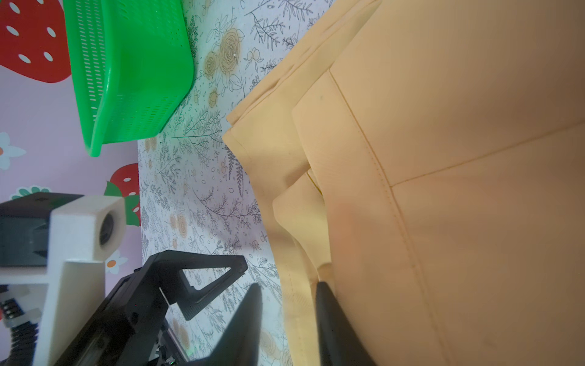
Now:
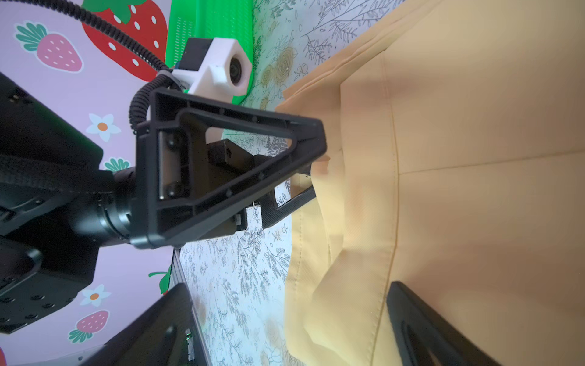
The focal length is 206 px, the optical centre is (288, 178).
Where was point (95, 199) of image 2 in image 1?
out of view
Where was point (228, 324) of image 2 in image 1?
hidden
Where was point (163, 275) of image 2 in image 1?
hidden
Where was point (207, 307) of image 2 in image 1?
[188, 330]
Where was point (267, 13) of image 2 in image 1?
out of view
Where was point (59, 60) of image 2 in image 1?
out of view
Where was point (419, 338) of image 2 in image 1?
on the gripper
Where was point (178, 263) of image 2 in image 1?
hidden
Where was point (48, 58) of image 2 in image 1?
out of view
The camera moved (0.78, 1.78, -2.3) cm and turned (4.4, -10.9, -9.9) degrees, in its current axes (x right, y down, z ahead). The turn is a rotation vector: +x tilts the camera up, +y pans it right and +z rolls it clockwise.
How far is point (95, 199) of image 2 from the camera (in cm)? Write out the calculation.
In image 1: out of view, so can't triangulate
Estimated depth ~ 14.8 cm
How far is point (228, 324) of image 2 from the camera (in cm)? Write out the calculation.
In image 1: hidden, so can't triangulate
Estimated depth ~ 32.2 cm
